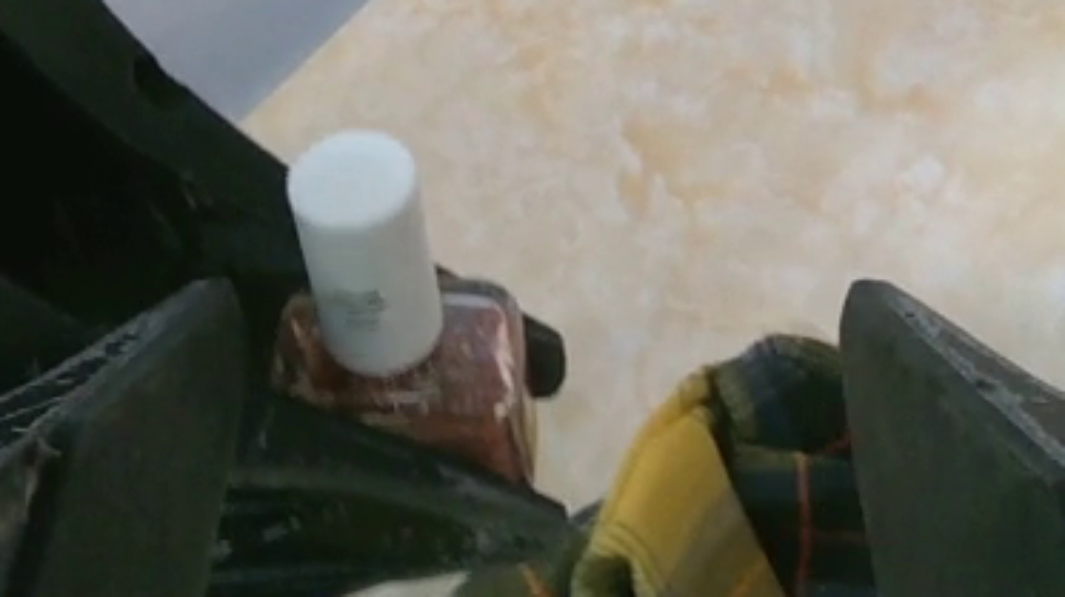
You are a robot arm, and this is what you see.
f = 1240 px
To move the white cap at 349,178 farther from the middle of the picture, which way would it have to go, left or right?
Left.
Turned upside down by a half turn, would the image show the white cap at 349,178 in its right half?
Yes.
